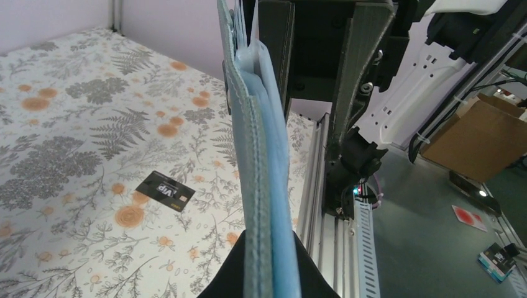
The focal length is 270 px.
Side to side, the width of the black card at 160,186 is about 4.7 centimetres.
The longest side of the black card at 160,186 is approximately 8.3 centimetres.
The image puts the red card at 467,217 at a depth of 71.2 centimetres.
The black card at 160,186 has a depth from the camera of 46.4 centimetres.
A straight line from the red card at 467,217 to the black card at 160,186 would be 77.5 centimetres long.
